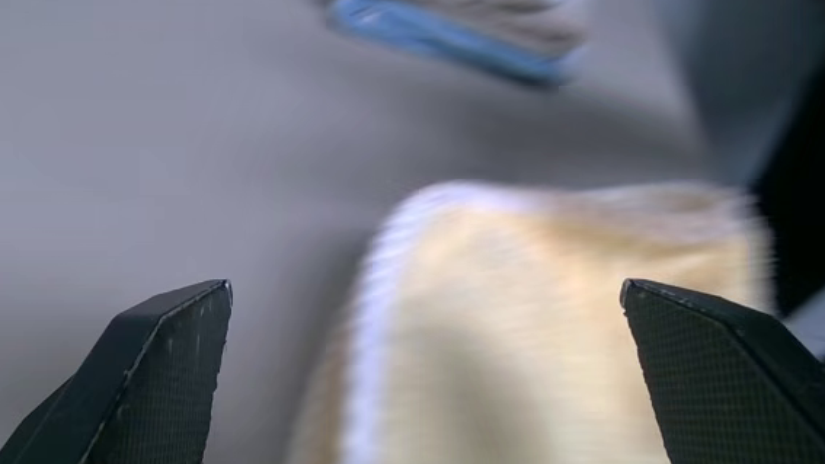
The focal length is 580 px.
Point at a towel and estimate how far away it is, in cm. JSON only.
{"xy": [399, 24], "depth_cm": 37.3}
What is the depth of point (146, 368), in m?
0.068
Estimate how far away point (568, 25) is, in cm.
35.7
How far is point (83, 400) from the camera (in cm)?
6.3
